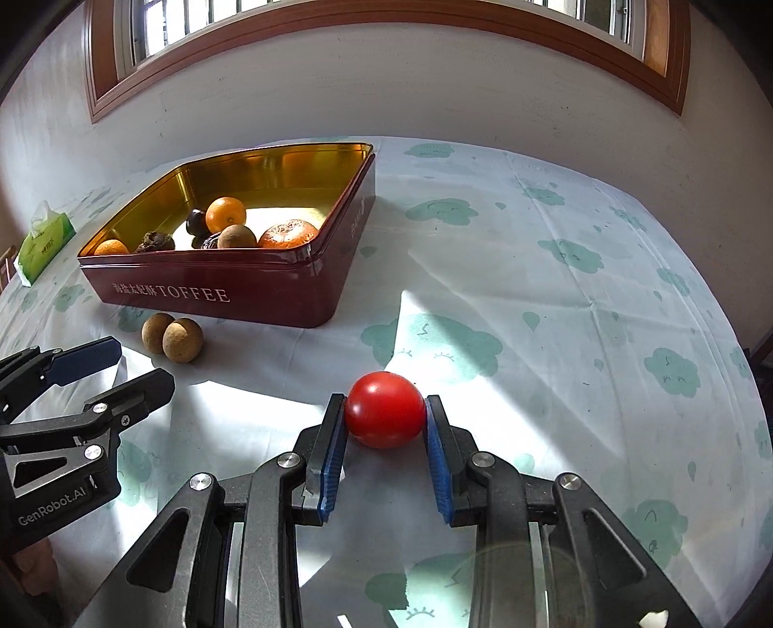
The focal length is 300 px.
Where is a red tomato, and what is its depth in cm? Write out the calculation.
Pixel: (385, 410)
Edge pixels: (344, 409), (425, 409)
Size in the image = 425 − 344 = 81 px
True size ≈ 3.0 cm
Depth = focal length × true size / size in the image = 300 × 3.0 / 81 = 11.1 cm
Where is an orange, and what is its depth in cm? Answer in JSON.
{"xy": [226, 212], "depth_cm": 19.7}
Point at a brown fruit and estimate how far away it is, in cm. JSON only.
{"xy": [183, 336], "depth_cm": 13.0}
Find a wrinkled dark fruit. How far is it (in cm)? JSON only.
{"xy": [154, 240], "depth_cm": 18.6}
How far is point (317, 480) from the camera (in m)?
0.07
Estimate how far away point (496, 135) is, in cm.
44.9
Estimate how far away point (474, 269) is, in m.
0.19
